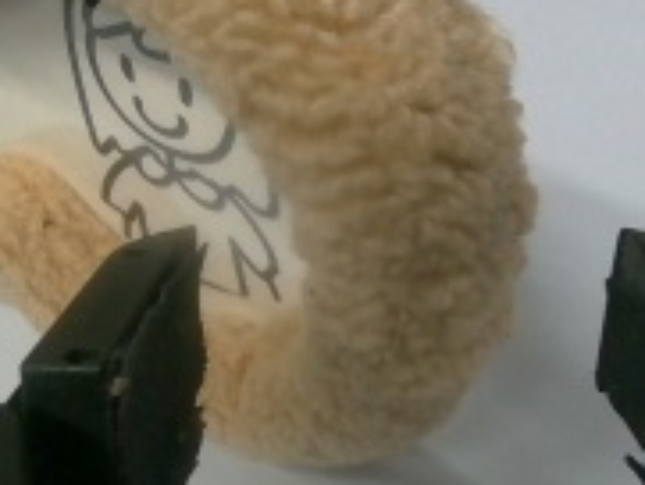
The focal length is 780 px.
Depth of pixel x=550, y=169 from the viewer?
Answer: Roughly 20 cm from the viewpoint.
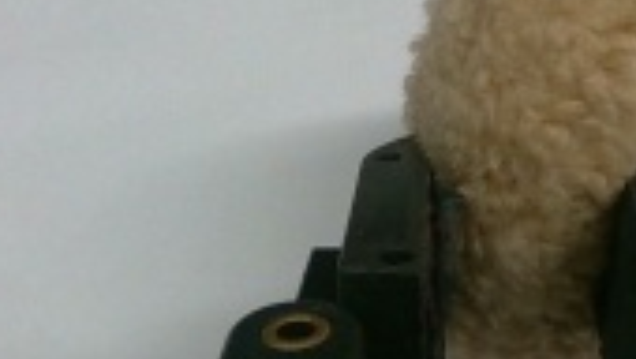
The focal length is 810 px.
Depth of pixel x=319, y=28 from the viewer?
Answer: Roughly 22 cm from the viewpoint.
